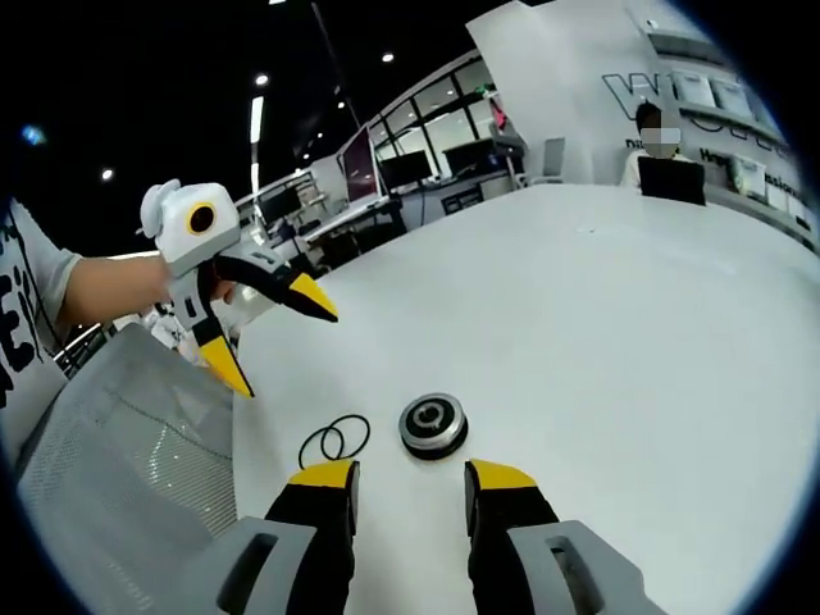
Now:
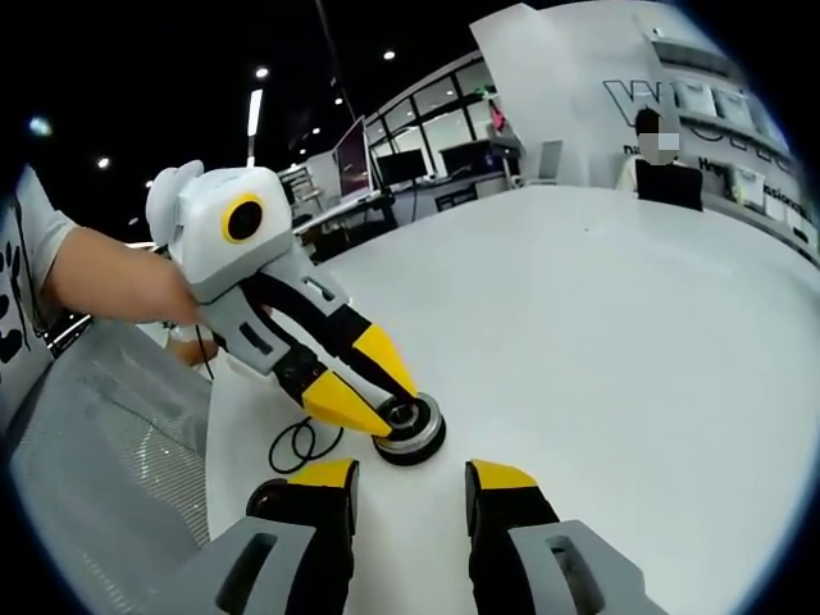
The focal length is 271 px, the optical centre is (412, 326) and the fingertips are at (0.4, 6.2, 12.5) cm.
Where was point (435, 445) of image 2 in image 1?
[457, 443]
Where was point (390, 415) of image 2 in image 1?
[417, 415]
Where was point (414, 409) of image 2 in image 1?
[440, 409]
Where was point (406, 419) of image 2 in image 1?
[432, 419]
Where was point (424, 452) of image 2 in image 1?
[447, 450]
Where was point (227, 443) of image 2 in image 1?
[255, 447]
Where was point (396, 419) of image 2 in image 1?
[423, 419]
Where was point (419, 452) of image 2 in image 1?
[443, 449]
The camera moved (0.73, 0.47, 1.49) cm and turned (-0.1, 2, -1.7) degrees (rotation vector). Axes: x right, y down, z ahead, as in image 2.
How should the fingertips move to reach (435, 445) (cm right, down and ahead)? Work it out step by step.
In image 1: (457, 443)
Lens distortion: small
Without the rotation = (457, 443) rotated by (0.1, -2, 1.7) degrees = (444, 443)
Disparity in x = 444 − 435 = 9 px, too small to triangulate
Estimated depth ≈ 13.6 cm
Right of the camera ≈ 1.2 cm
Down from the camera ≈ 6.4 cm
From the fingertips = (right, down, depth) − fingertips = (1.2, 6.4, 13.6) − (0.4, 6.2, 12.5) = (0.8, 0.2, 1.1) cm
Is that point where the fingertips would close? maybe
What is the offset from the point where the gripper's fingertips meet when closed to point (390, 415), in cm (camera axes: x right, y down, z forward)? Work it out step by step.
In image 1: (417, 415)
Lens distortion: too large to triangulate
Estimated depth ≈ 14.7 cm
Right of the camera ≈ -1.3 cm
Down from the camera ≈ 5.0 cm
From the fingertips = (right, down, depth) − fingertips = (-1.3, 5.0, 14.7) − (0.4, 6.2, 12.5) = (-1.7, -1.2, 2.2) cm
Is that point where the fingertips would close? no
